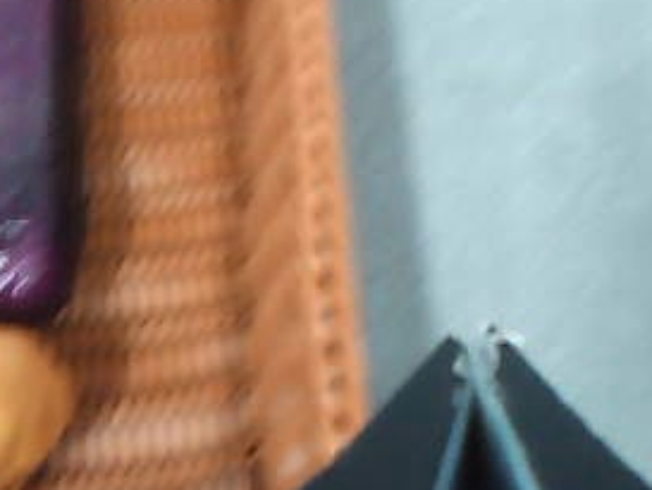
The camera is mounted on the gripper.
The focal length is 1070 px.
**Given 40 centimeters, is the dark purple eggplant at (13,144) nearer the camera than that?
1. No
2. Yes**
2.

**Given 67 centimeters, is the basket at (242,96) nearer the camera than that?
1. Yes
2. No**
1.

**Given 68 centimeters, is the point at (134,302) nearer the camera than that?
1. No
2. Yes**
2.

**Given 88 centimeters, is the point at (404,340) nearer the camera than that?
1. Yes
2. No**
1.

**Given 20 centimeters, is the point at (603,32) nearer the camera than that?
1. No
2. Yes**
1.

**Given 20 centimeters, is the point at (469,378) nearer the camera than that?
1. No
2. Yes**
2.

